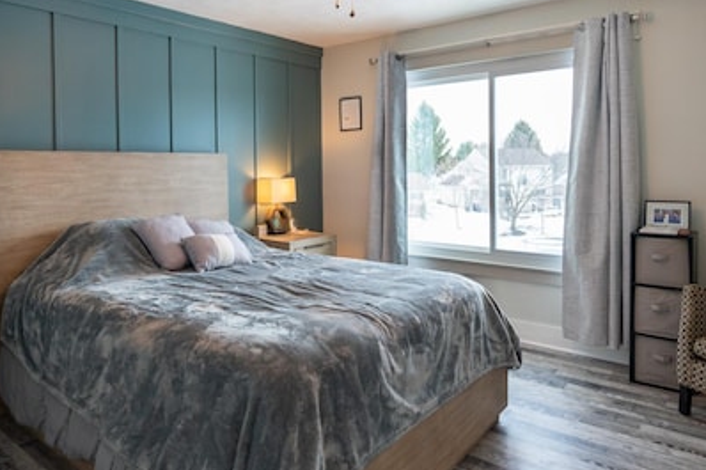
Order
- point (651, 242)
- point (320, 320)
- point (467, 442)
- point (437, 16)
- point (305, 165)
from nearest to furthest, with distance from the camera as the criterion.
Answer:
point (320, 320)
point (467, 442)
point (651, 242)
point (437, 16)
point (305, 165)

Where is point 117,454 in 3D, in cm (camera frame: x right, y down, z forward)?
(-86, 79, 192)

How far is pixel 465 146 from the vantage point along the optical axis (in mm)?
4441

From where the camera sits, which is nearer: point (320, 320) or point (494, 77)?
point (320, 320)

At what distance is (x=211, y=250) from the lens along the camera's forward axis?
307 cm

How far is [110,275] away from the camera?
2.76m

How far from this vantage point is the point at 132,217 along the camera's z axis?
3412mm

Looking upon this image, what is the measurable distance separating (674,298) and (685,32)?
169cm

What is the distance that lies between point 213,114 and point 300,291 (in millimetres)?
2255

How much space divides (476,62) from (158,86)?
255 cm

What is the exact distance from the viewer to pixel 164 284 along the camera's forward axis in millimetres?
2620

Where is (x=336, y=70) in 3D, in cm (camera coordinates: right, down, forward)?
(-18, -166, 498)

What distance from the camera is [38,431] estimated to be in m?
2.55

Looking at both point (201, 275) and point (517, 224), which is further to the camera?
point (517, 224)

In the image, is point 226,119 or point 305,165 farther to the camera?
point 305,165

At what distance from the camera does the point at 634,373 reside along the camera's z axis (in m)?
3.51

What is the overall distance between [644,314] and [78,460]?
324 cm

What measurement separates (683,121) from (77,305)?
3735 millimetres

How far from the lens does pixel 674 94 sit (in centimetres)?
342

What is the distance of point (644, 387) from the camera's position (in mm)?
3454

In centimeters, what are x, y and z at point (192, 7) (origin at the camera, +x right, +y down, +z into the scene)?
(-121, -171, 363)

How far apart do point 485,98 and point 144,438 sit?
3.57 m

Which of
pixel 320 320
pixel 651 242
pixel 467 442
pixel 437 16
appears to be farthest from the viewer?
pixel 437 16
